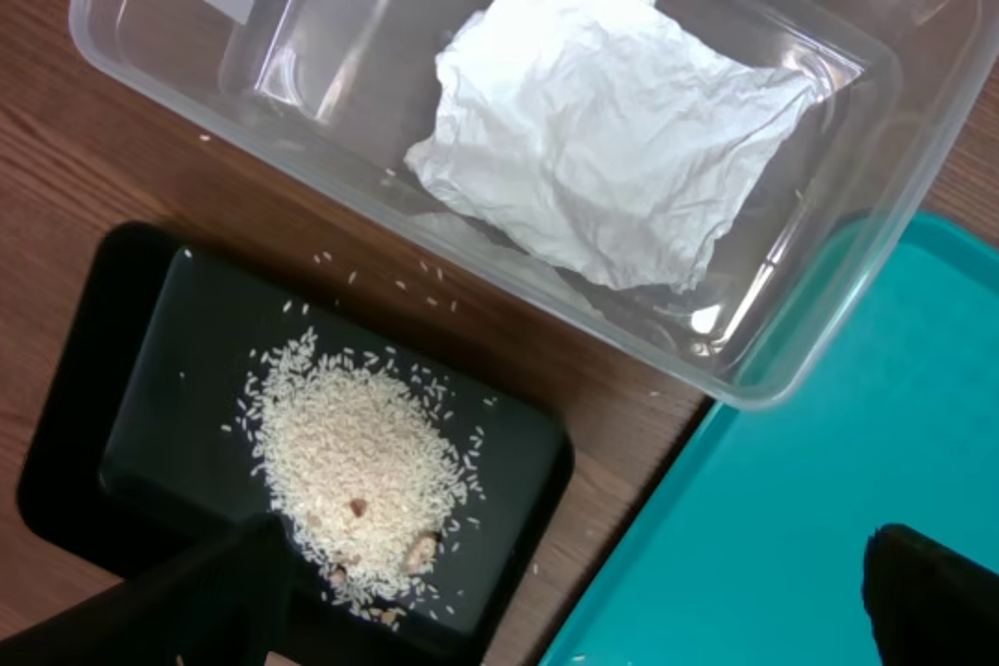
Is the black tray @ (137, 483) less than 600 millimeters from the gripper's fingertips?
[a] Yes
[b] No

[a] Yes

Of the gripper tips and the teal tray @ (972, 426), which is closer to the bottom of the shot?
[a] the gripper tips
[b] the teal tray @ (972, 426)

[a] the gripper tips

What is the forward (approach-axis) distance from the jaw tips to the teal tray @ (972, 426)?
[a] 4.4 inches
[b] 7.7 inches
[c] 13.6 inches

[b] 7.7 inches

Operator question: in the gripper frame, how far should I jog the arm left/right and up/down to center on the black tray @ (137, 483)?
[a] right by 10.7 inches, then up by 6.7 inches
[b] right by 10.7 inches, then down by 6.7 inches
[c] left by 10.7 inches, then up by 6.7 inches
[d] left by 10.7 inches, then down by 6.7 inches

[d] left by 10.7 inches, then down by 6.7 inches

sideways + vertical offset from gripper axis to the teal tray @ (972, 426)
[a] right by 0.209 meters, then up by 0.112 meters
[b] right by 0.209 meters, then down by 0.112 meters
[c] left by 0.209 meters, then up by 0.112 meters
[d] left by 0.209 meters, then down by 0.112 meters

[b] right by 0.209 meters, then down by 0.112 meters

